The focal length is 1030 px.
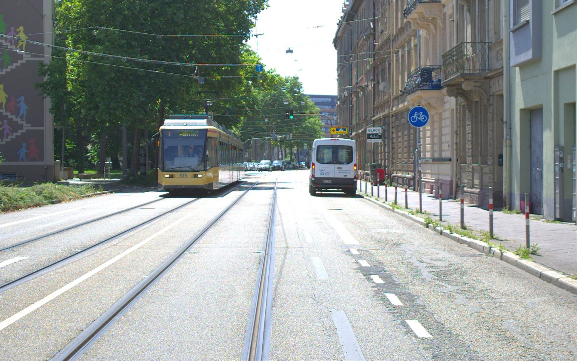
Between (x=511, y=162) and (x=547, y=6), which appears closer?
(x=547, y=6)

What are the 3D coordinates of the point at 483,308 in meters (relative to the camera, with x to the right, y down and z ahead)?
(2.16, 1.43, 11.29)

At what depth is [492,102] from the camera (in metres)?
33.1

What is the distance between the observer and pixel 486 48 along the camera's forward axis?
34.4 m

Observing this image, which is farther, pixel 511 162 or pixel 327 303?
pixel 511 162

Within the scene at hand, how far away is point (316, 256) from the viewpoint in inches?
661

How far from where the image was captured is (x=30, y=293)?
11.7 m

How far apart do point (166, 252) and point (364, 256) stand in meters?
3.33

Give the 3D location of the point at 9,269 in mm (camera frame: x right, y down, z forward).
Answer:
(-3900, 1289, 14483)

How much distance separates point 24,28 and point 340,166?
2722 centimetres

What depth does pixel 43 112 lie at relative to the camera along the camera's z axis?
2488 inches

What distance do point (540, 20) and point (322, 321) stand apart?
1737 centimetres

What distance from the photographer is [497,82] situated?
31.5 m

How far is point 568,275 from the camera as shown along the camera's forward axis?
1375 centimetres

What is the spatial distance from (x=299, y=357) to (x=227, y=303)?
10.5 feet

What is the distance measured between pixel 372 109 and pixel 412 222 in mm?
52689

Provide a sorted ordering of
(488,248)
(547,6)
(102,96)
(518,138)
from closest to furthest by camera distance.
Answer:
(488,248), (547,6), (518,138), (102,96)

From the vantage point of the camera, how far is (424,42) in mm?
49102

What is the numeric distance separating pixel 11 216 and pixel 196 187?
614 inches

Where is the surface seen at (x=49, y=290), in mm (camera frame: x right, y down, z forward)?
(-2766, 1313, 12027)

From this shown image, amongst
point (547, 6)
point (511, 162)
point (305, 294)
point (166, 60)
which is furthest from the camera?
point (166, 60)

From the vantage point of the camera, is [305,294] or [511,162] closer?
[305,294]

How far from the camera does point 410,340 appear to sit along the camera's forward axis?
29.4 feet
